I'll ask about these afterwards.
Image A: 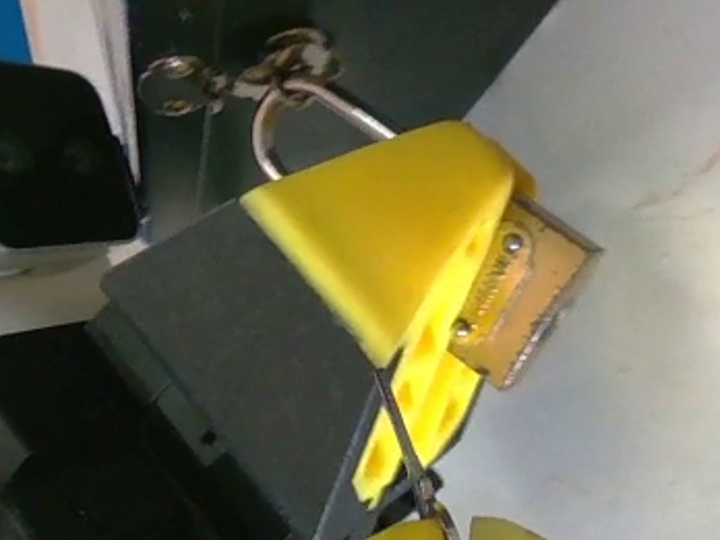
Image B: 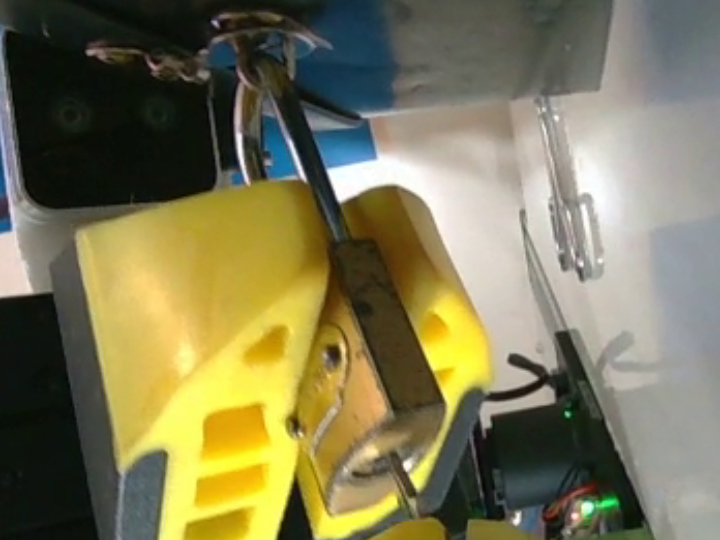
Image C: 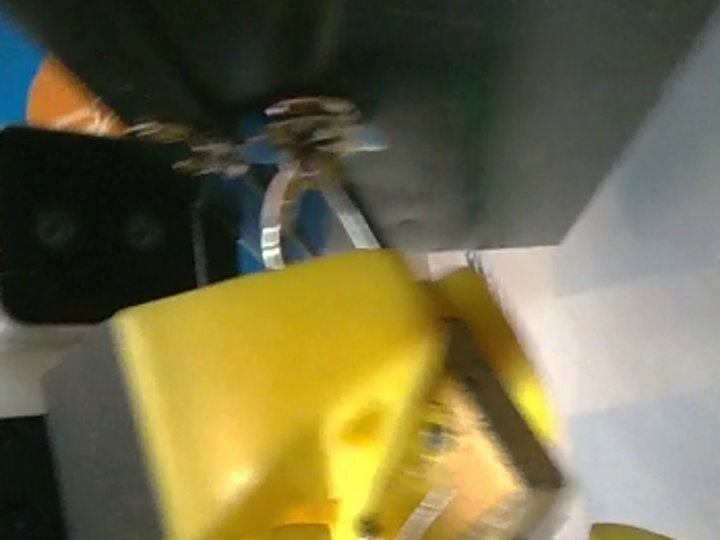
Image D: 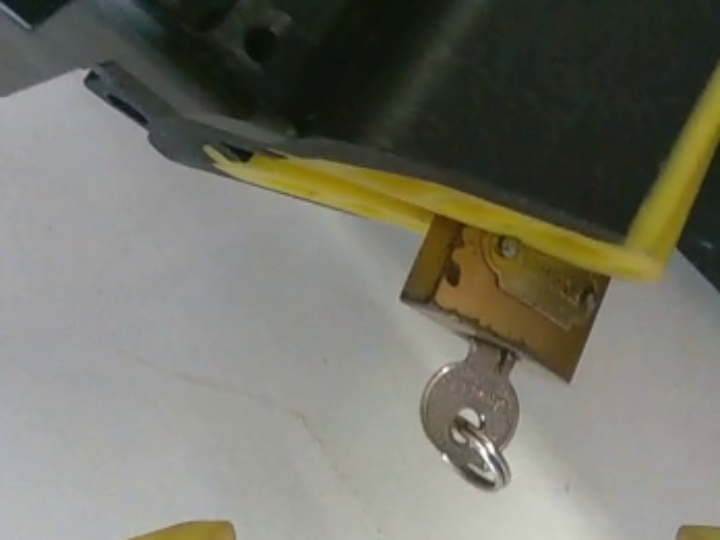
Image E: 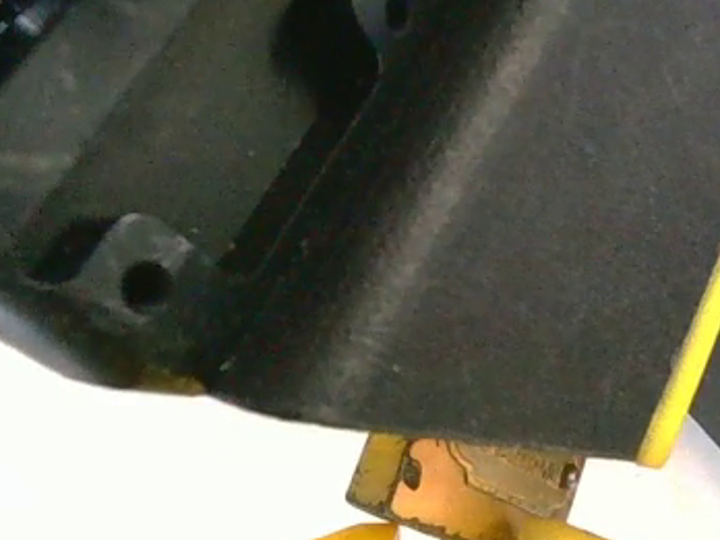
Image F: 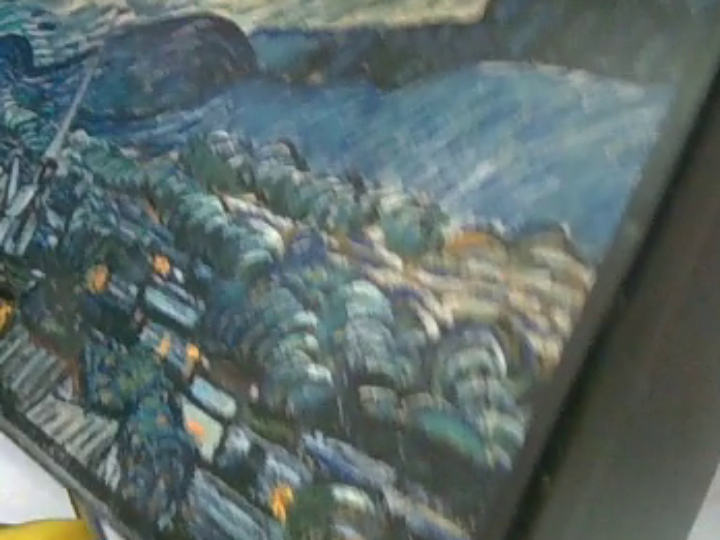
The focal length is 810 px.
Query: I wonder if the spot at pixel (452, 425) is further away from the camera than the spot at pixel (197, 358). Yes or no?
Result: No.
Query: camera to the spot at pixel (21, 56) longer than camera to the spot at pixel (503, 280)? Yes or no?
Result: Yes.
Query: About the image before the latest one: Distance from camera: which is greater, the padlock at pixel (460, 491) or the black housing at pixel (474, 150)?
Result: Looking at the padlock at pixel (460, 491) and the black housing at pixel (474, 150), the one further back is the padlock.
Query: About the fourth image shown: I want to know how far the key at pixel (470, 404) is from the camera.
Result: Looking through the camera, the key at pixel (470, 404) is about 4.5 in away.
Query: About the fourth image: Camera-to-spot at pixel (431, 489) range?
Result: Looking through the camera, the spot at pixel (431, 489) is about 6.2 in away.
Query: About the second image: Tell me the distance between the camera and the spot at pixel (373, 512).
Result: The distance between the camera and the spot at pixel (373, 512) comes out to 5.5 in.
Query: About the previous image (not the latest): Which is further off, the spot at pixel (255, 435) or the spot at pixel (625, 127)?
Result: Of the spot at pixel (255, 435) and the spot at pixel (625, 127), the one farther from the camera is the spot at pixel (255, 435).
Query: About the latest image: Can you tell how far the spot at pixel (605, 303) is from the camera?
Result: The scene depth at the spot at pixel (605, 303) is 3.1 in.
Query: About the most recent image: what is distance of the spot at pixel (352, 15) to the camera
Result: The camera sees the spot at pixel (352, 15) at a depth of 4.4 in.
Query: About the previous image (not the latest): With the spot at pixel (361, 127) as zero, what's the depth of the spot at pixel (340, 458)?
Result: The spot at pixel (340, 458) is farther from the camera than the spot at pixel (361, 127) by 3.8 in.
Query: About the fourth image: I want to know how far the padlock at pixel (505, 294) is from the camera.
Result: From the lens, the padlock at pixel (505, 294) is about 4.1 in away.
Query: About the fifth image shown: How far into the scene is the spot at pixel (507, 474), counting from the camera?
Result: The scene depth at the spot at pixel (507, 474) is 3.5 in.
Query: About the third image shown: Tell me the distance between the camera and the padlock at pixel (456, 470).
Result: The camera sees the padlock at pixel (456, 470) at a depth of 3.6 in.
